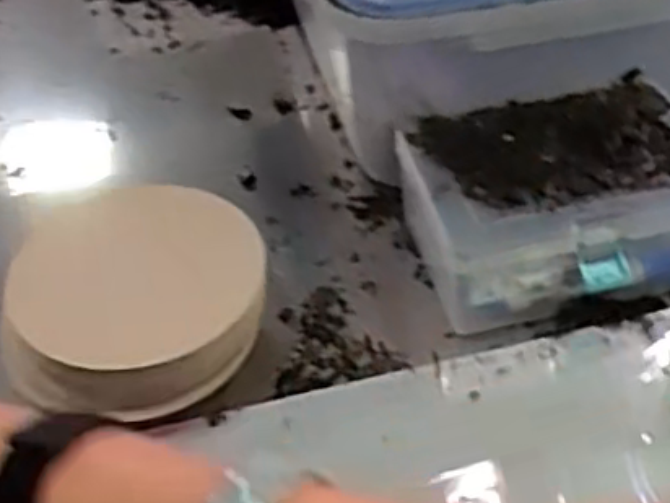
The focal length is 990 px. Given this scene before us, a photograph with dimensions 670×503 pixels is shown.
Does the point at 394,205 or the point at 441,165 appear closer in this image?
the point at 441,165

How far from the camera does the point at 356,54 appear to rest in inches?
23.69

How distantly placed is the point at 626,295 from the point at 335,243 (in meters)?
0.190

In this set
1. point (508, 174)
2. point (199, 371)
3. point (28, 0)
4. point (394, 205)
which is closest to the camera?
point (199, 371)

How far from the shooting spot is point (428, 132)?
61.4 centimetres

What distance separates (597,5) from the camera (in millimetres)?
599

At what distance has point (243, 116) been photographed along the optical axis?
784mm

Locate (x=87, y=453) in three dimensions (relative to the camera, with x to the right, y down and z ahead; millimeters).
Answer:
(-75, 61, 301)

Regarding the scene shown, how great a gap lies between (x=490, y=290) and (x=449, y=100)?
14.7 centimetres

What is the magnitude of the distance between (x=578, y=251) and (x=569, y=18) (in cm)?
14.6

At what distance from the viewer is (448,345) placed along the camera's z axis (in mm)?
578

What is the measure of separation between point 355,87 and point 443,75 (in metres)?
0.059

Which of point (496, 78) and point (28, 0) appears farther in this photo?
point (28, 0)

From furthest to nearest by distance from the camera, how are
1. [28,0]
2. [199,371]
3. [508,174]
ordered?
1. [28,0]
2. [508,174]
3. [199,371]

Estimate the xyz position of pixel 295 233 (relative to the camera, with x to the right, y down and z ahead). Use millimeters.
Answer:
(-27, -12, 670)

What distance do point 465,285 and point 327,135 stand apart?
0.230m

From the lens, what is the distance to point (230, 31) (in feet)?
2.859

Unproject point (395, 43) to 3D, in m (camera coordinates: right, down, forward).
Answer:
(0.036, -0.123, 0.586)

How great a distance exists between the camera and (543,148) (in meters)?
0.595

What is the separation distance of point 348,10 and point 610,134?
0.175 m

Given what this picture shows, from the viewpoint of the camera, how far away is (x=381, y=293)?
627 millimetres

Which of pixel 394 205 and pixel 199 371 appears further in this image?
pixel 394 205

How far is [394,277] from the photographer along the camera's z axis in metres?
0.635
